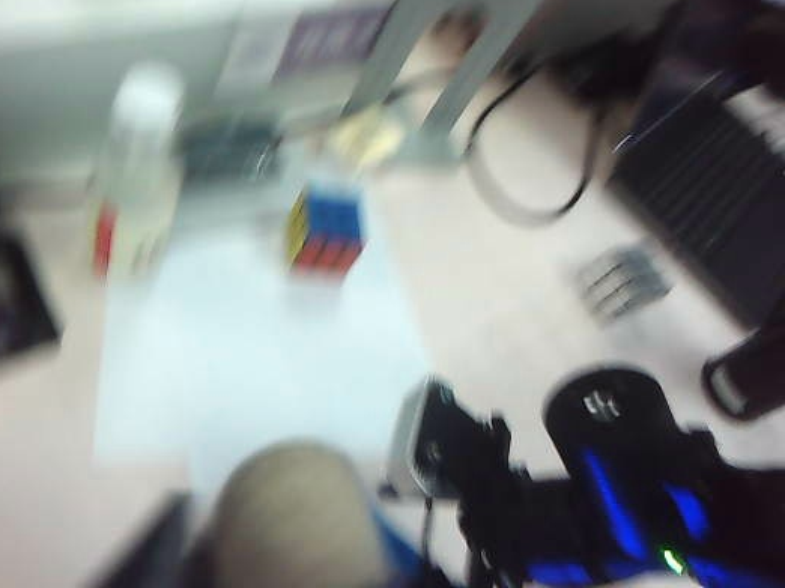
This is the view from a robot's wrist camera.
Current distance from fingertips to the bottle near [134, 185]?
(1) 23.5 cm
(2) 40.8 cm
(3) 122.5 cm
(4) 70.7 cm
(2) 40.8 cm
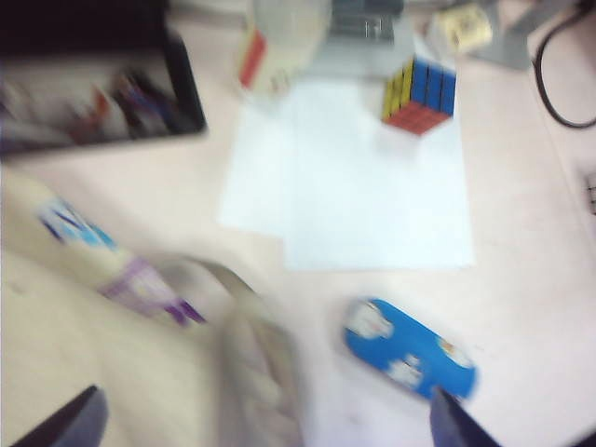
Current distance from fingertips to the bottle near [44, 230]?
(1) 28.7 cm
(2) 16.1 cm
(1) 28.7 cm
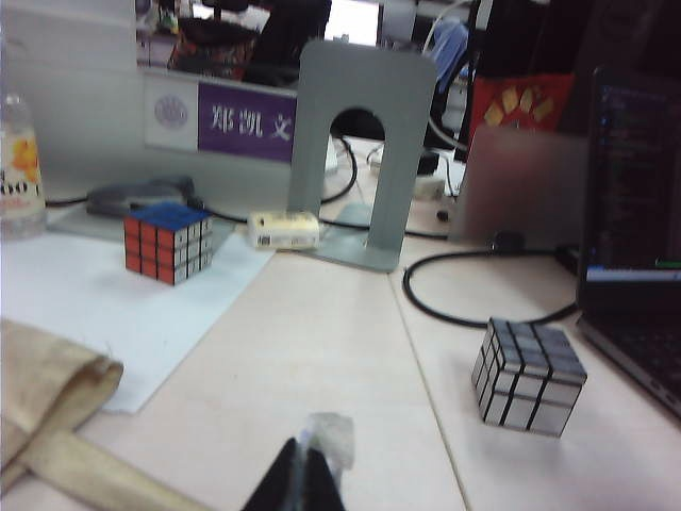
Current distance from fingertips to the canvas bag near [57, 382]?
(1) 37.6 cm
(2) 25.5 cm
(2) 25.5 cm
